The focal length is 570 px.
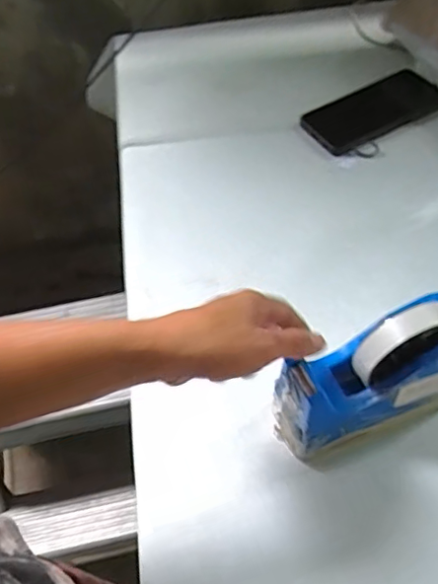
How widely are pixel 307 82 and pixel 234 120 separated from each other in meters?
0.112

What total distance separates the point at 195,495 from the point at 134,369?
162mm

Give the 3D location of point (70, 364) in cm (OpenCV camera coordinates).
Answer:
(-8.6, 4.2, 32.5)

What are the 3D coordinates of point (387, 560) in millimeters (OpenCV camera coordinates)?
(123, 197, 401)

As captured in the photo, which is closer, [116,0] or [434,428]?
[434,428]

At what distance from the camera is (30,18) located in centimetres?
92.7

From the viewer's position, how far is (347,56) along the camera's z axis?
0.784m

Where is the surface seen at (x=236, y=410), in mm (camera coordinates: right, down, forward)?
(15, 103, 482)

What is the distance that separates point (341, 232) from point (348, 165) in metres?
0.104

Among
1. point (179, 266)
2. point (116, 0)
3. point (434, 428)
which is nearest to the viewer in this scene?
point (434, 428)

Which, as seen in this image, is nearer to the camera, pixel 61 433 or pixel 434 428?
pixel 434 428

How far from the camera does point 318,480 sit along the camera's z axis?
1.454 feet

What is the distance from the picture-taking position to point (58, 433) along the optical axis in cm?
99.7

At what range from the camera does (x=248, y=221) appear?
0.626 metres

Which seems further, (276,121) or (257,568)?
(276,121)

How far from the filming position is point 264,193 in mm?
637

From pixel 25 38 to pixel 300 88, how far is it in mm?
496

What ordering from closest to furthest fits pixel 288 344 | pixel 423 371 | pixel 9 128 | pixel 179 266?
pixel 288 344
pixel 423 371
pixel 179 266
pixel 9 128

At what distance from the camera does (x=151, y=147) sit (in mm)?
701

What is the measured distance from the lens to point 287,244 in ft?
1.986

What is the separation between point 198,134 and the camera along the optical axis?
73.5 centimetres

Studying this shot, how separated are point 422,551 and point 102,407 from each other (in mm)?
651

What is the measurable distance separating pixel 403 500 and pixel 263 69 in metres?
0.600
